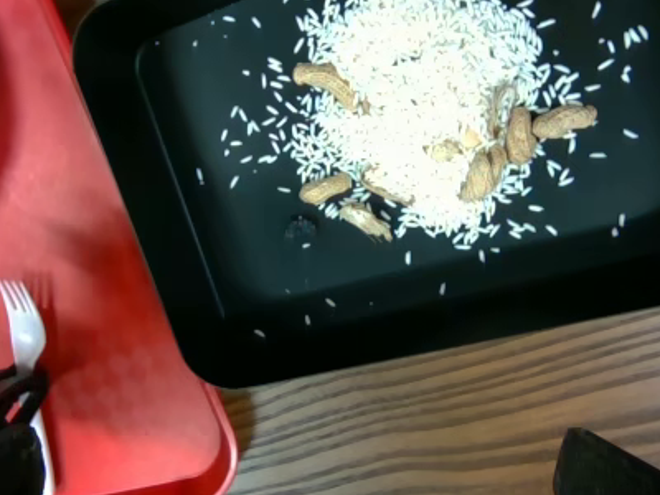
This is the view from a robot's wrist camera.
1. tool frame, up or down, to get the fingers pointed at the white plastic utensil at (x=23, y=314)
You'd move down.
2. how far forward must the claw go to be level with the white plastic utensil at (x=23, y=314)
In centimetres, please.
20.5 centimetres along the approach axis.
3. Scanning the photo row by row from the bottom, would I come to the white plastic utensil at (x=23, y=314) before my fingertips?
No.
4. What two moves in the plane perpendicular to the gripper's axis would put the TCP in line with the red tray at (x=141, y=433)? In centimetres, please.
It's 9.8 centimetres to the left and 16.5 centimetres down in the gripper's frame.
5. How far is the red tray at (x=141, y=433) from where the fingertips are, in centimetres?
About 26.4 centimetres.
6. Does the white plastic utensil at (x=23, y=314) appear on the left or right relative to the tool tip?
Should be left.
